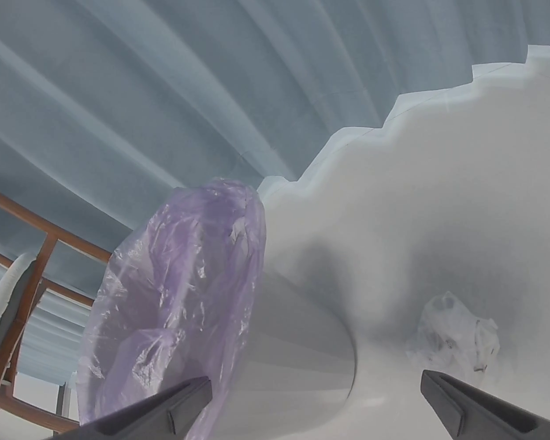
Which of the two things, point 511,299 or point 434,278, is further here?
point 434,278

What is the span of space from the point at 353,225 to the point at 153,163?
1.320 ft

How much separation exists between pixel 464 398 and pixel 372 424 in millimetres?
205

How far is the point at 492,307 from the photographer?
153 mm

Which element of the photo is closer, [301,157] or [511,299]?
[511,299]

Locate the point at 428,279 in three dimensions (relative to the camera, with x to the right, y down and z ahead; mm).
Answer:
(177, 63, 220)

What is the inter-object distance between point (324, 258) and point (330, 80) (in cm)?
35.5

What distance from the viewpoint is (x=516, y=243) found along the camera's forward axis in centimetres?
16.5

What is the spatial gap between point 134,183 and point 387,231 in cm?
56.1

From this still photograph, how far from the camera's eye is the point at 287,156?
470 mm

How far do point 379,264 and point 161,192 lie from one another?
1.747 feet

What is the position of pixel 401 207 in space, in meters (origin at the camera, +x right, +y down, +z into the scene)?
(0.181, -0.024, 0.301)

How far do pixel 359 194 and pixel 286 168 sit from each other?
7.01 inches

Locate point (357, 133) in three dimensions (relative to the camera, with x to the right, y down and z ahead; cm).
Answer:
(17.3, -19.5, 47.6)

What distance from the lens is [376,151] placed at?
1.335 ft

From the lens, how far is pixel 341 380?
0.624 ft

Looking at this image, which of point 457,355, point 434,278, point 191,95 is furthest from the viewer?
point 191,95

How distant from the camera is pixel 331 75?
0.417 meters

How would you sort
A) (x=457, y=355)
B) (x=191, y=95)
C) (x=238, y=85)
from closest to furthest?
(x=457, y=355), (x=238, y=85), (x=191, y=95)

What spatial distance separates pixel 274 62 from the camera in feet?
1.295

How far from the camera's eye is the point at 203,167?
504mm

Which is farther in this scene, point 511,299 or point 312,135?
point 312,135

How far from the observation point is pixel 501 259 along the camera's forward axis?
170mm
